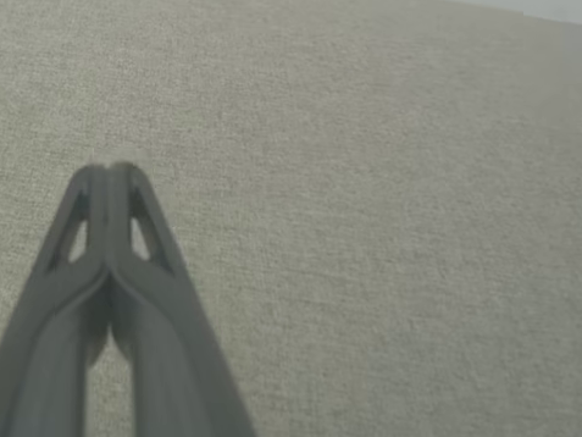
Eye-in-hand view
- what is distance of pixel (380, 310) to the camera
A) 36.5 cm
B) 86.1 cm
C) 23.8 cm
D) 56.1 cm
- C
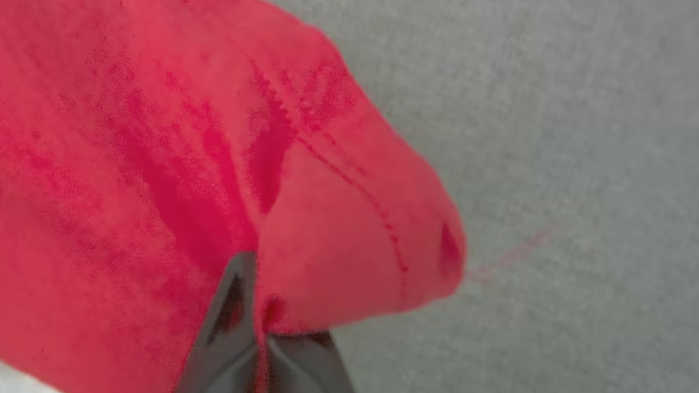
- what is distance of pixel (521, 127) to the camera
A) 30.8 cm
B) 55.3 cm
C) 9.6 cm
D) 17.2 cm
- D
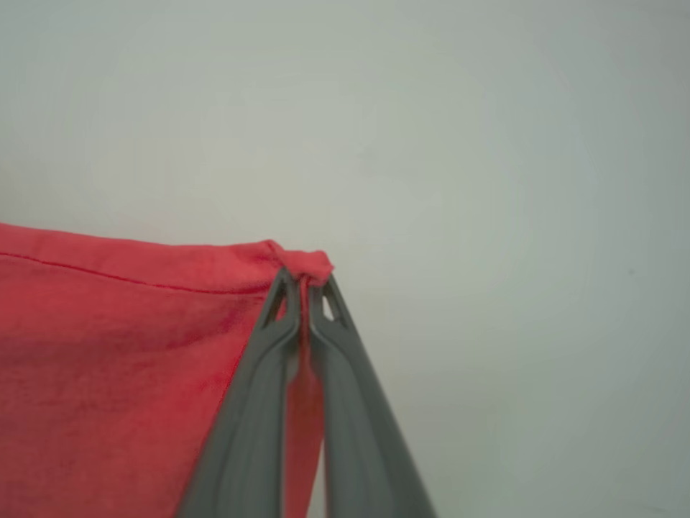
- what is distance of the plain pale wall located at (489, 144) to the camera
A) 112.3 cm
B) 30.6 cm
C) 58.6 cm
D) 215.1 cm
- B
